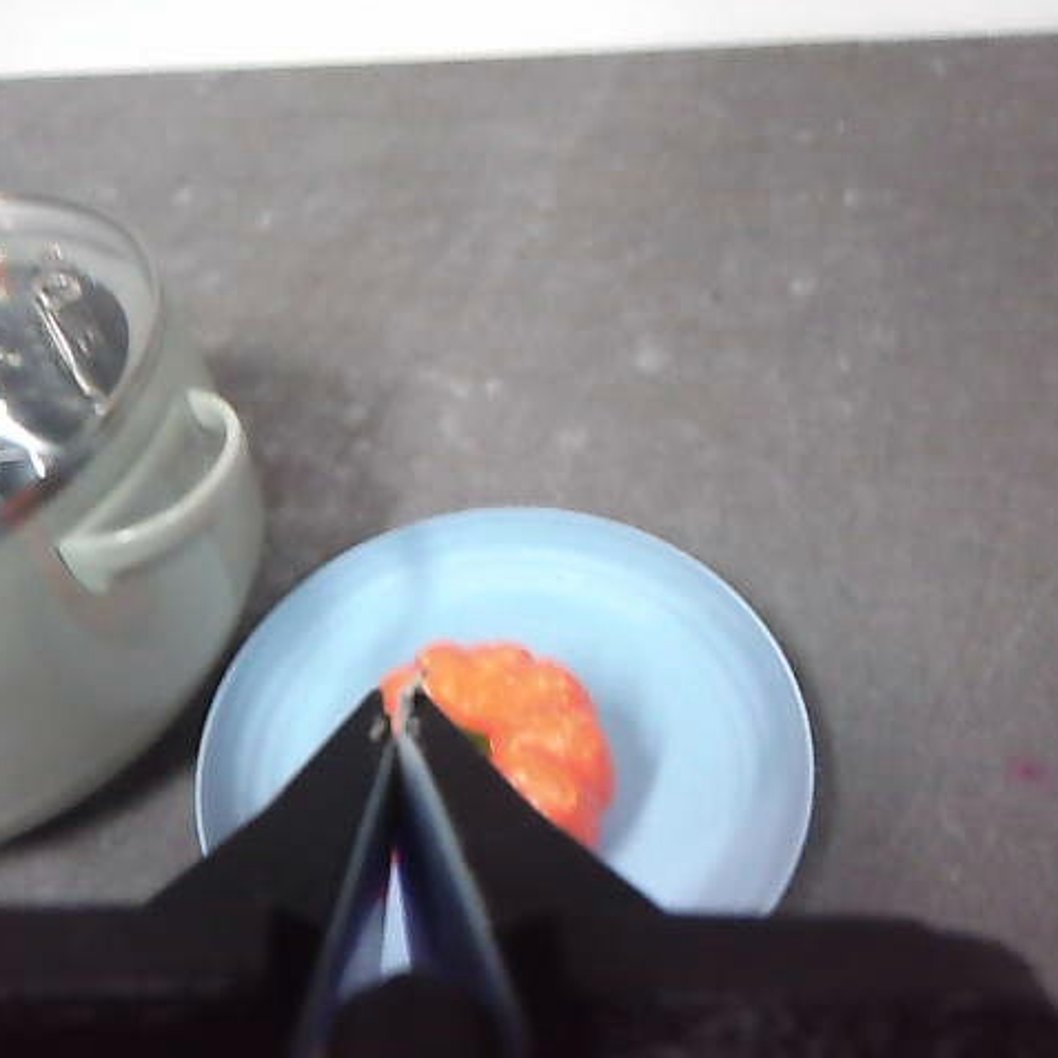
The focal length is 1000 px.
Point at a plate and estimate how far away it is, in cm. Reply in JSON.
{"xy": [690, 728], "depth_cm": 34.0}
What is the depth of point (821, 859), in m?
0.307
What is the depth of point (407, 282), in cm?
56.0
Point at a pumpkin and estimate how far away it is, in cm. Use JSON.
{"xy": [524, 737], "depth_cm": 29.1}
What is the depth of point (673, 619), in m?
0.365
